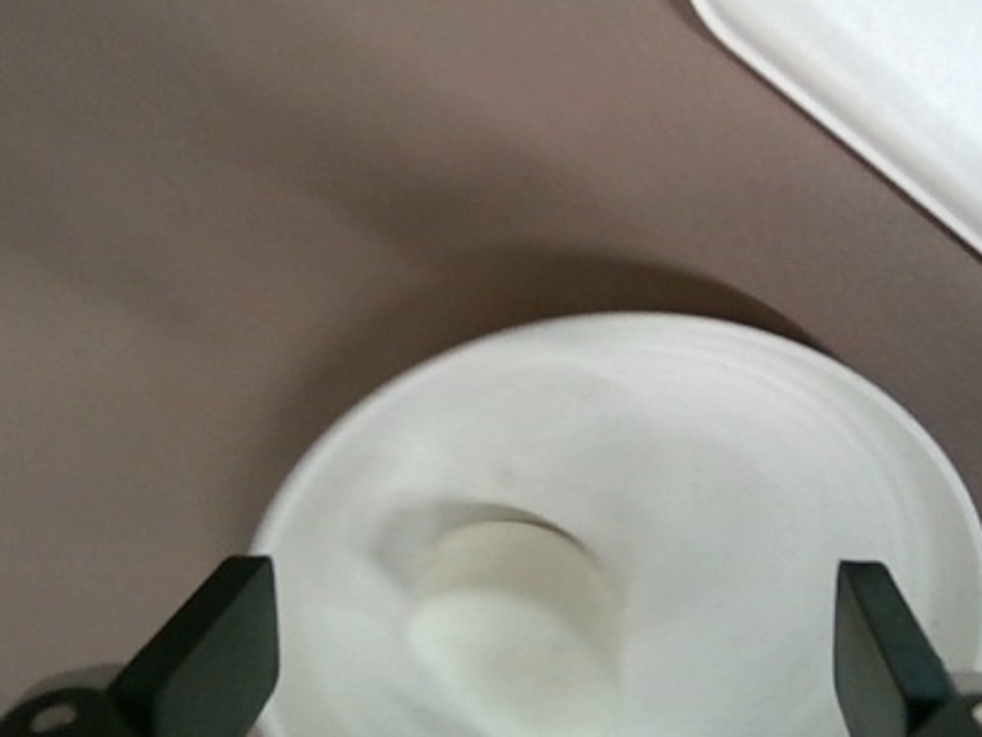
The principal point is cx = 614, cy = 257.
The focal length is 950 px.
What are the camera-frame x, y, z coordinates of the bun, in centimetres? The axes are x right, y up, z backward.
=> [-2.6, -10.5, -25.7]
